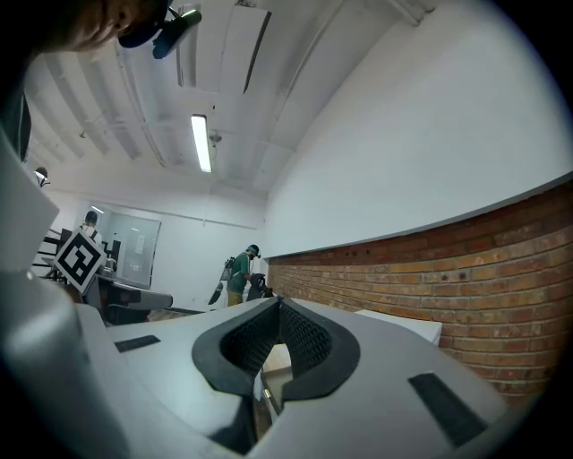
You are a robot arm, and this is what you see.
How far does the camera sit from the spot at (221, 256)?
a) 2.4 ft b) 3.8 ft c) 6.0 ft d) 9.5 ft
d) 9.5 ft
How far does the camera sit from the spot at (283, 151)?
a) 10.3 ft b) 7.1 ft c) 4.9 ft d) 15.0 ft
b) 7.1 ft
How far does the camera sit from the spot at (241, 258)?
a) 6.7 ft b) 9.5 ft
a) 6.7 ft
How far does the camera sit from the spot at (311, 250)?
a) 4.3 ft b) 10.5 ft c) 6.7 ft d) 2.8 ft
a) 4.3 ft
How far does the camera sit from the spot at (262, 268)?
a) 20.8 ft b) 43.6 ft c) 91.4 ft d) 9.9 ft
d) 9.9 ft
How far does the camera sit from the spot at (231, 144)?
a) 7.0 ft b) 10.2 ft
a) 7.0 ft
